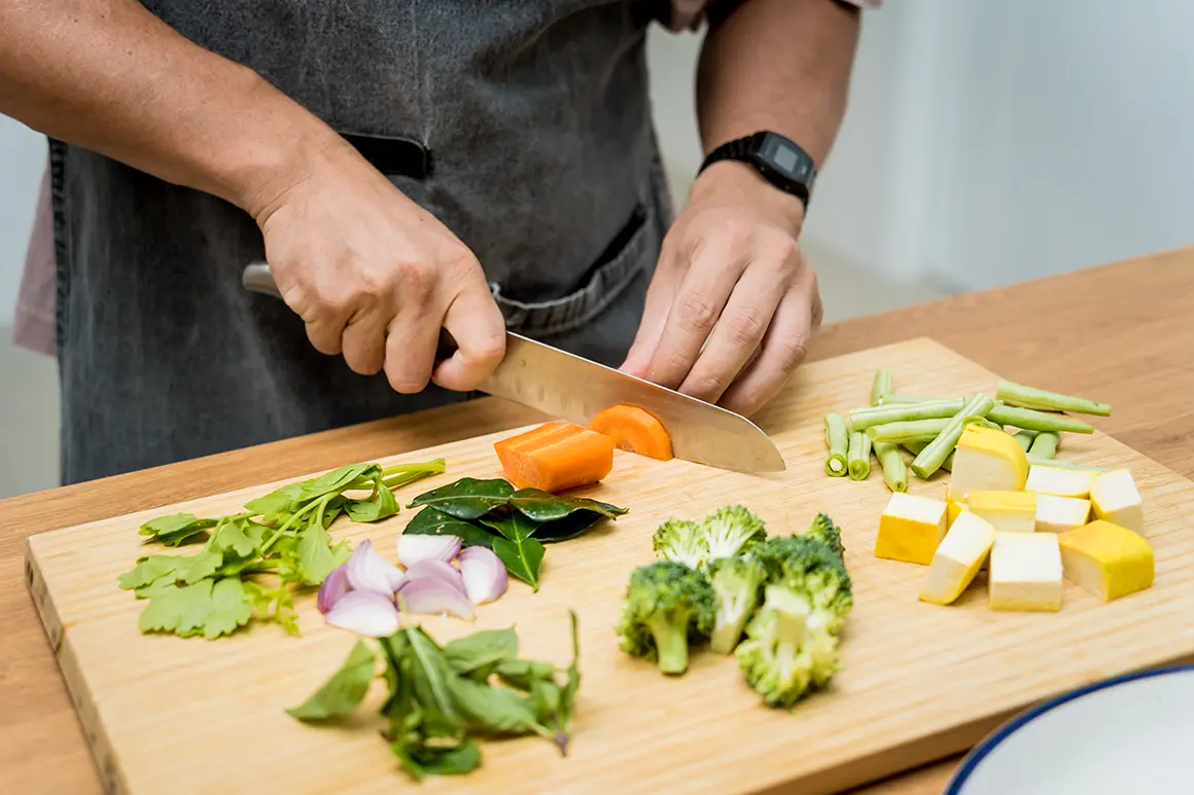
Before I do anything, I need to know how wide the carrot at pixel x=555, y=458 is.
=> 1.4 in
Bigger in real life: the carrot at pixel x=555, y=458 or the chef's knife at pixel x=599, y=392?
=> the chef's knife
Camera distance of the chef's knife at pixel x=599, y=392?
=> 39.3 in
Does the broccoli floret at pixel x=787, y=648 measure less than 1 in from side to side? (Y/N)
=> N
